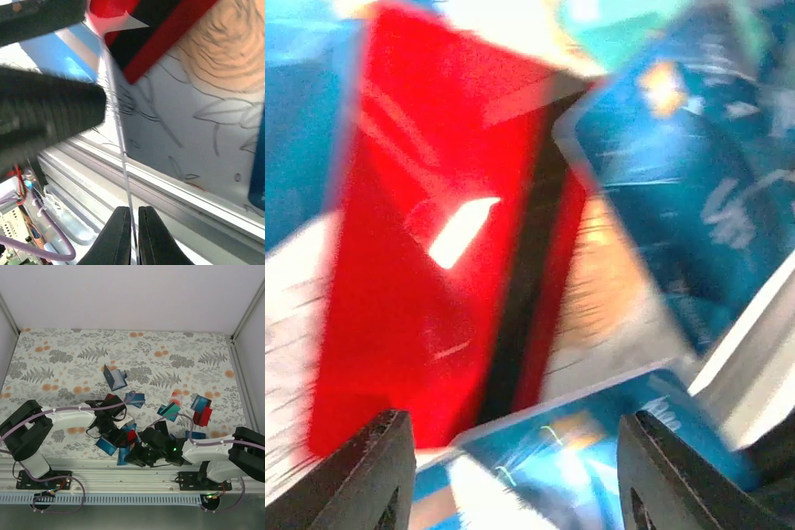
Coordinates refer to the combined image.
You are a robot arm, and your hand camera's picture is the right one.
(1) Between the red card at (436, 243) and the blue card at (558, 442), what's the distance? (in mm) No need to be exact. Say it as you would aloud.
Solution: sixty-two millimetres
(2) how long the red card at (436, 243) is? (in mm) No need to be exact. Say it as you would aloud.
Solution: eighty-three millimetres
(3) From the camera, how far is the blue card at (558, 442)? (in mm) No need to be exact. Say it as you would aloud.
Solution: one hundred twenty millimetres
(4) How far back from the lens is the red card at (436, 243)? (in mm) No need to be exact. Say it as you would aloud.
Solution: ninety-three millimetres
